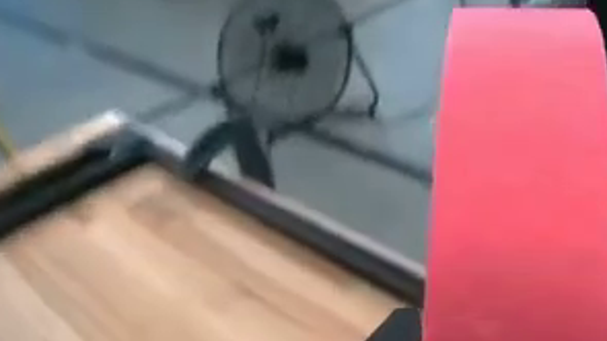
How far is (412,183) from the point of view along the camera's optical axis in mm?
2177

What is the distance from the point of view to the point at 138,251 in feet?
2.18

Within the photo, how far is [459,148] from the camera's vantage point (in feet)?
0.29

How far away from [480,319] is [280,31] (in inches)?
96.67

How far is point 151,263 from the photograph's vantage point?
64.4 cm

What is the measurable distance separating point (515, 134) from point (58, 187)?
75.2 centimetres

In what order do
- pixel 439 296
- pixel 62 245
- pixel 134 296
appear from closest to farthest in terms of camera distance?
pixel 439 296 → pixel 134 296 → pixel 62 245

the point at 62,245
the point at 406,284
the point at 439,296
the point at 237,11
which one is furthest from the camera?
the point at 237,11

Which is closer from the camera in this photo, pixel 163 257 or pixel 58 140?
pixel 163 257

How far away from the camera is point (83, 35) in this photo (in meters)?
4.27

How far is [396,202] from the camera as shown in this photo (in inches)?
82.88

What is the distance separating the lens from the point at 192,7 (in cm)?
435.9

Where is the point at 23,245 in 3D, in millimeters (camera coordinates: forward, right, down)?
(724, -272, 77)

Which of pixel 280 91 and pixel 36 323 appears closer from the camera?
pixel 36 323

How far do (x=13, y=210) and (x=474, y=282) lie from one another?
75.2 cm

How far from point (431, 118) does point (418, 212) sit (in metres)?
0.61

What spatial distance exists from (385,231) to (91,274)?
1409 millimetres

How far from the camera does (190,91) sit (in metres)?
3.26

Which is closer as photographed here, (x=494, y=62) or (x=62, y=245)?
(x=494, y=62)

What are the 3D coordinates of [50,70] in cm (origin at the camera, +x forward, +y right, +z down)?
(388.7, -129.8, -51.5)

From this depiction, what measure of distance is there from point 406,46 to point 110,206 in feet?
8.57

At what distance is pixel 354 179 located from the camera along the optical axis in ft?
7.45

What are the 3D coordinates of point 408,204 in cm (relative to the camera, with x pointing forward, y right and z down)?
(207.8, 33.3, 10.6)
